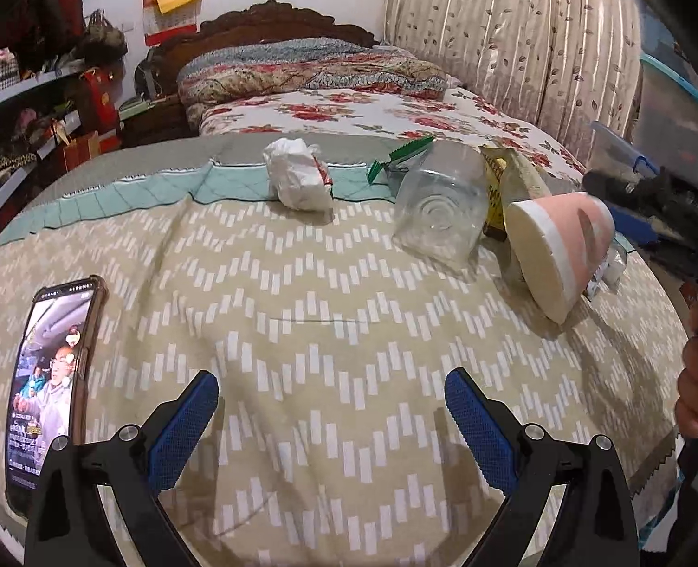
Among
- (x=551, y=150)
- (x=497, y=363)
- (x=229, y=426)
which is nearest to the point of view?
(x=229, y=426)

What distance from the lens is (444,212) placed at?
0.174 metres

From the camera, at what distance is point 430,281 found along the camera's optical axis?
0.184 m

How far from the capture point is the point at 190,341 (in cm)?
12.9

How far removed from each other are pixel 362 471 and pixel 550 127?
165.0 centimetres

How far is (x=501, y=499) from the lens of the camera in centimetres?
9.2

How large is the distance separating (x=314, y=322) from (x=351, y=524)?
0.102 meters

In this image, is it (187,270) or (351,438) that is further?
(187,270)

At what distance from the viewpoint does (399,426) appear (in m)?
0.116

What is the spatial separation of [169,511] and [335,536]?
2.81 inches

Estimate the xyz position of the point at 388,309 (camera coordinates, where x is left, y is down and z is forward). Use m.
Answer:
(-0.023, 0.015, 0.163)

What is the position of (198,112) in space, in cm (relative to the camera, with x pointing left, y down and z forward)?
(61.6, -73.2, 91.4)

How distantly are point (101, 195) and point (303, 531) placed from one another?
367mm

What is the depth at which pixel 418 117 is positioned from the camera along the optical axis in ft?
2.829

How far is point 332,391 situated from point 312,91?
1326 mm

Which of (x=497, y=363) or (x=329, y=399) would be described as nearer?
(x=329, y=399)

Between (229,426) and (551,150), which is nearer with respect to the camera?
(229,426)

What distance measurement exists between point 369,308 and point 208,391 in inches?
3.84

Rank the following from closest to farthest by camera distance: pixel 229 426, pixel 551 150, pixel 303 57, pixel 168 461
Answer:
1. pixel 168 461
2. pixel 229 426
3. pixel 551 150
4. pixel 303 57

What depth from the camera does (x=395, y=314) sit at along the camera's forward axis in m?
0.161

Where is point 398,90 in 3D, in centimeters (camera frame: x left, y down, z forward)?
(-26.4, -98.7, 120.0)

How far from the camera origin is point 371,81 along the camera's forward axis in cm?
116.9

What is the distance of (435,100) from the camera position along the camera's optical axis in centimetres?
121.6
